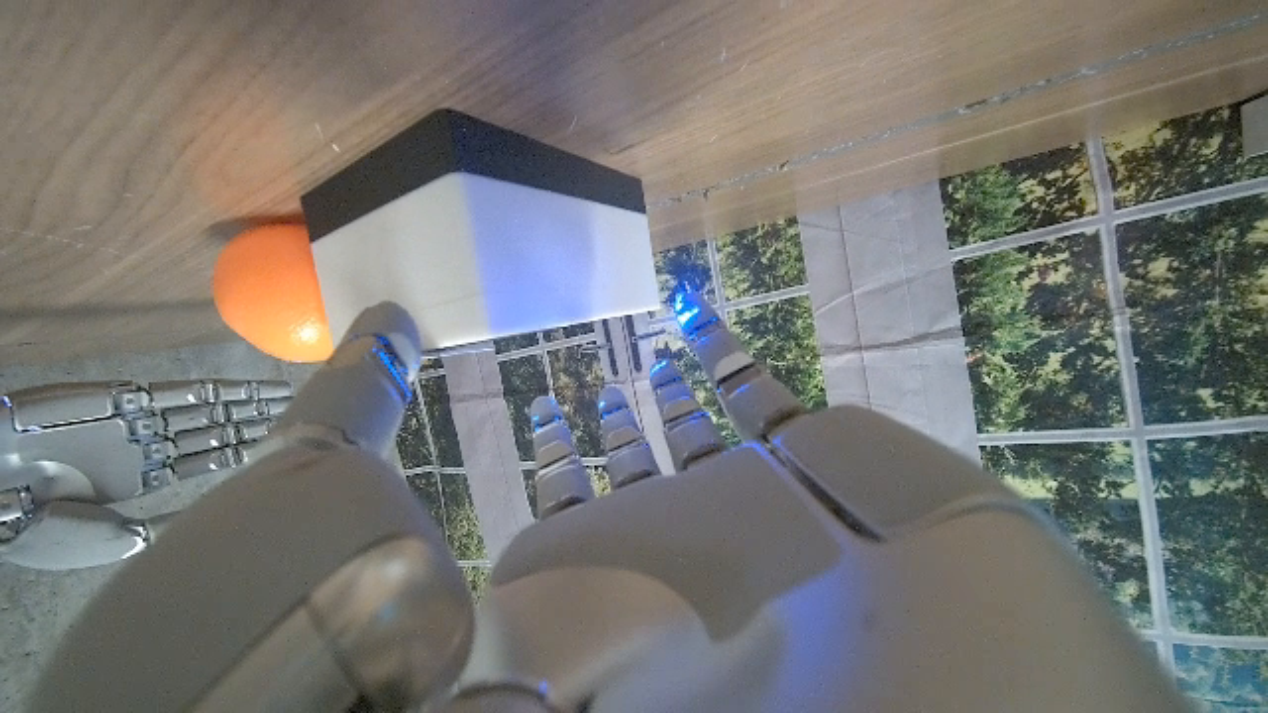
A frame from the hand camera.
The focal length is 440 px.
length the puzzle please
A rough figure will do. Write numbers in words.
Eighteen centimetres
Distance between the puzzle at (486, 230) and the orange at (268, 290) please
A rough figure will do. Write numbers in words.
Fourteen centimetres
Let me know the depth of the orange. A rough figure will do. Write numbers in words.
Twenty-three centimetres
